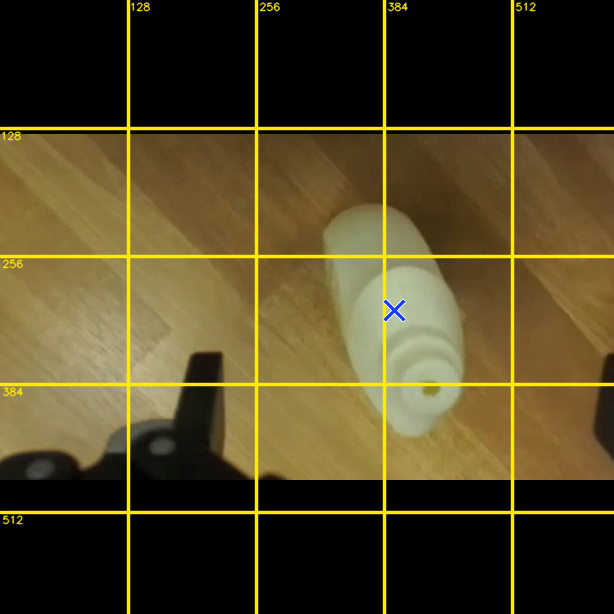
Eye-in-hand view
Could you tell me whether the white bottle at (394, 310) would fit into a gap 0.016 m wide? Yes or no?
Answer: No.
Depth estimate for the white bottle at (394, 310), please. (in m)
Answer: Around 0.158 m.
